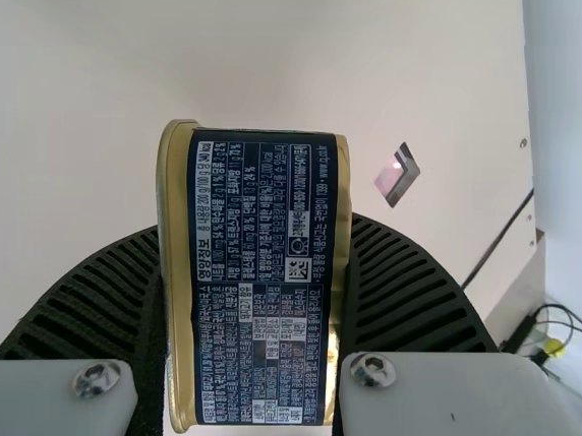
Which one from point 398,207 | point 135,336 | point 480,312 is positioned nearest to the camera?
point 135,336

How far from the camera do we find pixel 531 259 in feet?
3.273

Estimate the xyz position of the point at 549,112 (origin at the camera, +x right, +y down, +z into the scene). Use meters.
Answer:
(0.391, -0.160, 0.596)

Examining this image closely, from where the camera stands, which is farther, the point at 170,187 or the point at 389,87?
the point at 389,87

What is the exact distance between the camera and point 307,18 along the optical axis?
10.20 inches

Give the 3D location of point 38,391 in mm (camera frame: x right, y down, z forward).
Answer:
(-40, 28, 62)

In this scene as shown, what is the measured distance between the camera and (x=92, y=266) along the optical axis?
10.1 cm

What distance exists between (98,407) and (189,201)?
51 millimetres

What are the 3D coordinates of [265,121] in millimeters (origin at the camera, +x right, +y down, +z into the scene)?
(-18, -67, 275)

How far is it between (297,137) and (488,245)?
698 mm

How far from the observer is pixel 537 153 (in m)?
0.698

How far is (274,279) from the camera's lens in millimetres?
104

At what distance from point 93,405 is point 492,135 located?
557 mm

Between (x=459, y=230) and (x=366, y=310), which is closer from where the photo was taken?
(x=366, y=310)

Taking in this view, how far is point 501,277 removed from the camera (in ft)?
2.786

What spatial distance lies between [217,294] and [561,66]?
0.597m

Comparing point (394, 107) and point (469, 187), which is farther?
point (469, 187)

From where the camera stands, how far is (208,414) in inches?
4.39

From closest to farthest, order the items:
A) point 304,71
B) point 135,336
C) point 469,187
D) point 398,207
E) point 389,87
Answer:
point 135,336 < point 304,71 < point 389,87 < point 398,207 < point 469,187

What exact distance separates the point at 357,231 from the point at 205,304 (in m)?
0.048

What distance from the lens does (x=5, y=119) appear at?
180 millimetres

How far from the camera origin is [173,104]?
0.228 meters

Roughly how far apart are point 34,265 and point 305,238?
7.43 inches
